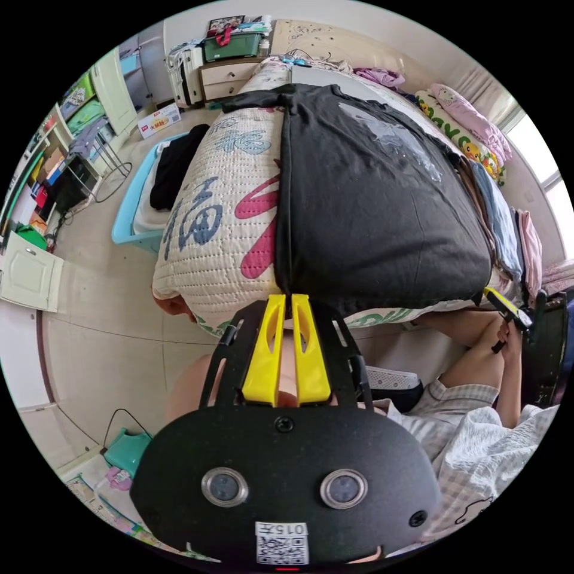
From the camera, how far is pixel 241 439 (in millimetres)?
40

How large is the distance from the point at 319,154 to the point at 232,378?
29.2 cm

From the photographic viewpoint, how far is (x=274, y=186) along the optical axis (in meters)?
0.190

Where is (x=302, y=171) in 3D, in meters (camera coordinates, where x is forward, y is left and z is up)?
(0.189, -0.017, 0.161)

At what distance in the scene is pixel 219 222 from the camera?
0.170m

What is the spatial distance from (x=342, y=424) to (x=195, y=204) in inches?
9.72

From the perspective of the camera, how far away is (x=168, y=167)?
1.299 feet

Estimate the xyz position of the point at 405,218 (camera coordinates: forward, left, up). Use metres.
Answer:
(0.202, -0.173, 0.111)

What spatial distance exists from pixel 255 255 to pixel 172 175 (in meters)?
0.579

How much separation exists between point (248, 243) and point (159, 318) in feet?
2.565

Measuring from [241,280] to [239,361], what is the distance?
0.119m

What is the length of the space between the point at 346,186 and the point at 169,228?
250 mm

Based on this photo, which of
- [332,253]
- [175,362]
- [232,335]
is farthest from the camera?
[175,362]

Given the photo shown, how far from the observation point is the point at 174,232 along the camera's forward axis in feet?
0.585

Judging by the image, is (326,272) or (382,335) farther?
(382,335)

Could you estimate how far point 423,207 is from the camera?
0.214m

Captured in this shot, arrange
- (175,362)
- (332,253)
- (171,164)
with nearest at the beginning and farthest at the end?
(332,253) → (171,164) → (175,362)

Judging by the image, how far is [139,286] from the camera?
2.210ft

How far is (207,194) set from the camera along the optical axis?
0.178 metres

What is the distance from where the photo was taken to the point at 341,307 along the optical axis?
22.0 cm

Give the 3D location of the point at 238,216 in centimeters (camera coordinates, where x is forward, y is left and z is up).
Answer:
(17.3, 5.7, 8.5)

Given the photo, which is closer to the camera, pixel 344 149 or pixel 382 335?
pixel 344 149
